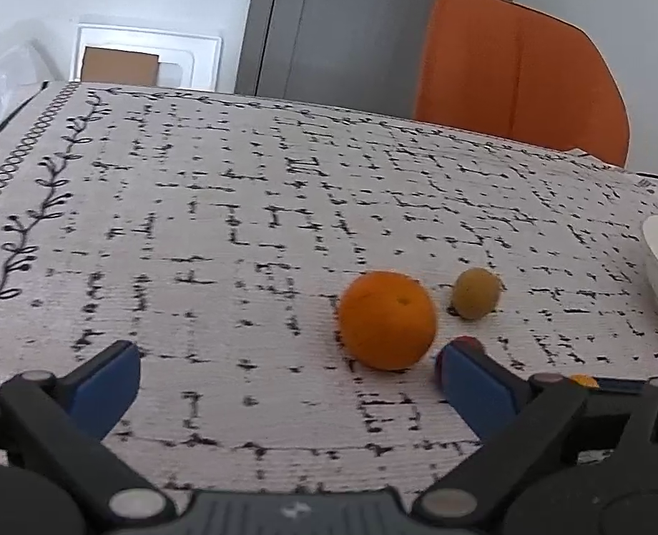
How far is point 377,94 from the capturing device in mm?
1763

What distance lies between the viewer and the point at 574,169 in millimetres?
546

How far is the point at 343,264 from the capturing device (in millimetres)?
277

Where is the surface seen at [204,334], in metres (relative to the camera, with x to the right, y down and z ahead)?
(-0.051, 0.028, 0.214)

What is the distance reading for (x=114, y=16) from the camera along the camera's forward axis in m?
1.425

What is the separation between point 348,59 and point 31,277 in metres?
1.624

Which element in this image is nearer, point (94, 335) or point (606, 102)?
point (94, 335)

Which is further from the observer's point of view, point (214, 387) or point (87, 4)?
point (87, 4)

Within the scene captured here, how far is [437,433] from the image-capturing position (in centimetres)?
20.3

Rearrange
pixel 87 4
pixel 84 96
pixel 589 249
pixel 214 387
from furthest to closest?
pixel 87 4 > pixel 84 96 > pixel 589 249 > pixel 214 387

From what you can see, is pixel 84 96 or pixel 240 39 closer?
pixel 84 96

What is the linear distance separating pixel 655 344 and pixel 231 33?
5.153 feet

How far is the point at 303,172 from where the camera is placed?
14.54 inches

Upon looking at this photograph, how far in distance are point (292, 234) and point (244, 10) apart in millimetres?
1470

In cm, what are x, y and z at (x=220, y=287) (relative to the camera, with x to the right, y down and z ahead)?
(-4.9, 0.9, 23.9)

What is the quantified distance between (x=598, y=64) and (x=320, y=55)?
100.8cm

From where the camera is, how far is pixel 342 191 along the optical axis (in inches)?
13.99

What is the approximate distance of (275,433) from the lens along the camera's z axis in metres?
0.184

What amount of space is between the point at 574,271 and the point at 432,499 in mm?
316

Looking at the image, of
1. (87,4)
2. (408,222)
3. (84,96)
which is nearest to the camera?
(408,222)

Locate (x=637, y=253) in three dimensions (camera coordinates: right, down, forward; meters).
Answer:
(0.261, -0.007, 0.395)

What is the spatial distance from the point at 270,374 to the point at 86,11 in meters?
1.621

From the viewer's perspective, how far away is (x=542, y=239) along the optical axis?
1.187 feet
